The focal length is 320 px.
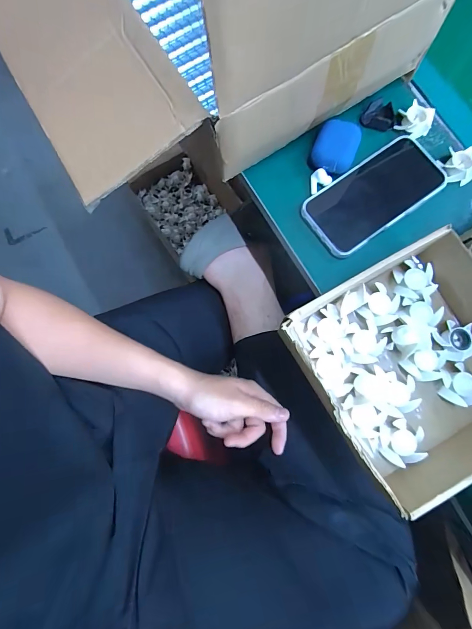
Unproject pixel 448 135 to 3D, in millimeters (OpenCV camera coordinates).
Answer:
(275, -231, 419)

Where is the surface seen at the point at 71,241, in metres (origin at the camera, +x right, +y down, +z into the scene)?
(-0.694, -0.309, 1.364)

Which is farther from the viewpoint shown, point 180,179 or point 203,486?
point 180,179

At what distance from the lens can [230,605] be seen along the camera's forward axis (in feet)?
1.161

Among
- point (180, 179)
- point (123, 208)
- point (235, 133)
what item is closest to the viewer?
point (235, 133)

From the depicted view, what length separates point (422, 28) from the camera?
13.00 inches

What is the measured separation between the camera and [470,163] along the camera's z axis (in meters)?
0.391

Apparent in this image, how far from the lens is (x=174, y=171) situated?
1085mm

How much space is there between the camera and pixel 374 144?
0.406m

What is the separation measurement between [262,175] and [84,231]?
1.164 m

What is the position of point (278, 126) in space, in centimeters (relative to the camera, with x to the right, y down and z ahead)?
(4.5, -20.1, 34.7)

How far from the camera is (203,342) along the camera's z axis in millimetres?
527

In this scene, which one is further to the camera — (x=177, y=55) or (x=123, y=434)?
(x=123, y=434)

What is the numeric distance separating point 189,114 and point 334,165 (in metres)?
0.190

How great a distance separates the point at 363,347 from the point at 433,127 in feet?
1.017

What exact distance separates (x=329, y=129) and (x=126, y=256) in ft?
3.702

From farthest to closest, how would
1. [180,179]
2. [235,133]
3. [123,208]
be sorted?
[123,208]
[180,179]
[235,133]

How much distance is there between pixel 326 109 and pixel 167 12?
9.08 inches

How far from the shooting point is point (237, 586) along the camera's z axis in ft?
1.194

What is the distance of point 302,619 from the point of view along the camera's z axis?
330mm

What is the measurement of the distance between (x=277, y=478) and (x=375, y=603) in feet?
0.470

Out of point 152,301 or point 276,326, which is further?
point 152,301

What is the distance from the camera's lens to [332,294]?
0.298 m
